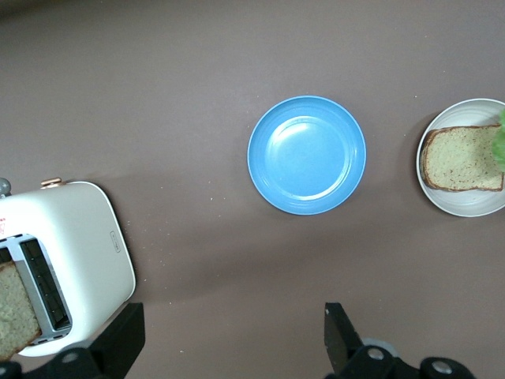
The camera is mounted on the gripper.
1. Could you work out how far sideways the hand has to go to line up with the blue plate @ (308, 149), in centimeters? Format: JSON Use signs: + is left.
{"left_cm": -10.0}
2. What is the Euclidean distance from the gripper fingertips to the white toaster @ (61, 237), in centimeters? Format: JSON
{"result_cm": 33.8}
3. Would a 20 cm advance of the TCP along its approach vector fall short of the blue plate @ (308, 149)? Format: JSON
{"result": true}
